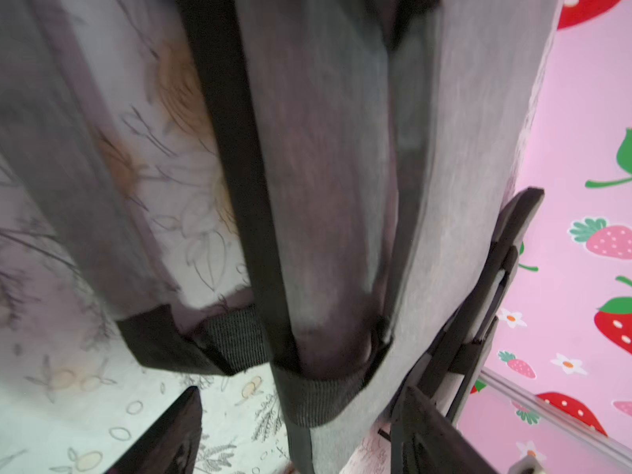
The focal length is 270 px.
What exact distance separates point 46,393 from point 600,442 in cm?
109.7

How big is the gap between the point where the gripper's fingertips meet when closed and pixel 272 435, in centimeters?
11.8

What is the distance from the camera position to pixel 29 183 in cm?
6.7

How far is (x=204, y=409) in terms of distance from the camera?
0.426ft

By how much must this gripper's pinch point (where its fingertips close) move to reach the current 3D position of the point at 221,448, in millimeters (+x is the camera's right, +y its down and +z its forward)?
(-51, 62, 53)

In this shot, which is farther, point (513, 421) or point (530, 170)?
point (513, 421)

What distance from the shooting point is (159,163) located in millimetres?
87

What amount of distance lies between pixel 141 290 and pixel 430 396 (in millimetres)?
344

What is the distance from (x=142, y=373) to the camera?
10.2 cm

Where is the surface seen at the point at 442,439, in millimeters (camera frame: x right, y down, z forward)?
(33, 49, 68)

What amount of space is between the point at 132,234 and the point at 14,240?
2.7cm

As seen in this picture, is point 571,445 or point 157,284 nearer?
point 157,284

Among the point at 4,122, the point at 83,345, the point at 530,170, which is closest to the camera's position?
the point at 4,122

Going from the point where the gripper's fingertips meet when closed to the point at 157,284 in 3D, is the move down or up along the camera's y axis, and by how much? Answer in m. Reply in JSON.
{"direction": "up", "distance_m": 0.036}

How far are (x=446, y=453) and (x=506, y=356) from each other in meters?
0.92

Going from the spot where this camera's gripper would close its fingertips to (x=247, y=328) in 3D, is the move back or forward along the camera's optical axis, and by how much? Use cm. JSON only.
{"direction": "forward", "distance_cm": 3.5}

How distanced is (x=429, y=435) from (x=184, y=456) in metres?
0.07

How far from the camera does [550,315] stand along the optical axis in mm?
617

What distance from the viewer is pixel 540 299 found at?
61.1 centimetres

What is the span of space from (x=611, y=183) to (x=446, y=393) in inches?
15.92

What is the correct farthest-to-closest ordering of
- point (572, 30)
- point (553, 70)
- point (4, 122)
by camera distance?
point (553, 70), point (572, 30), point (4, 122)

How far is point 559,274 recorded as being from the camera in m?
0.56

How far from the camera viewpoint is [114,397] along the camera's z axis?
0.10m

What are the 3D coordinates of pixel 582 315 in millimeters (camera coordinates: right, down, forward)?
(554, 153, 570)

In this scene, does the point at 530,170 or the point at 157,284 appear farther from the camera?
the point at 530,170

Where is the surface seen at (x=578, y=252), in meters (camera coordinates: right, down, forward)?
(0.488, 0.029, 0.512)

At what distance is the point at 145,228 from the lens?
89 millimetres
